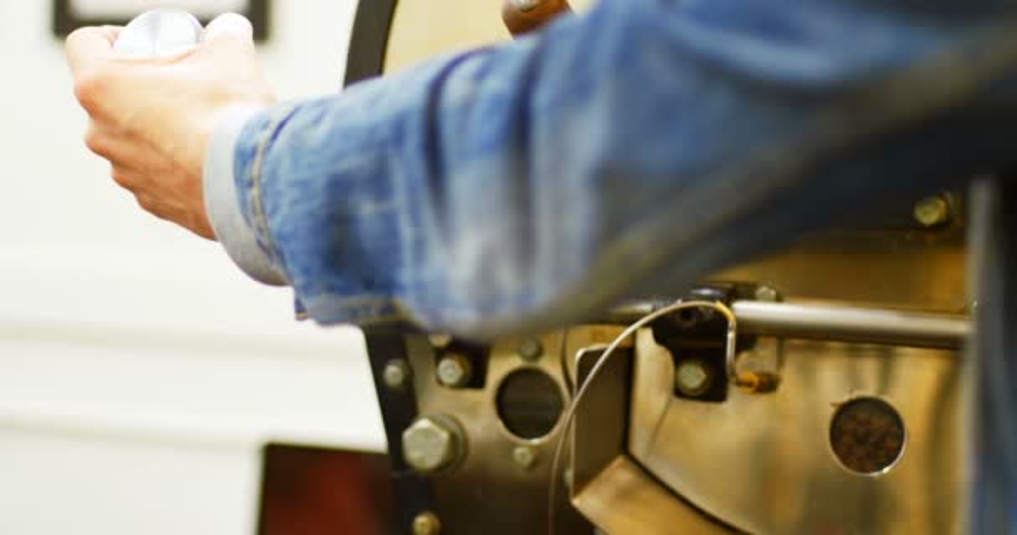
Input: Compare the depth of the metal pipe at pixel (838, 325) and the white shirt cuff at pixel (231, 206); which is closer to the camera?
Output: The white shirt cuff.
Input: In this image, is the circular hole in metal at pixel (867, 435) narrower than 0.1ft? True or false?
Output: False.
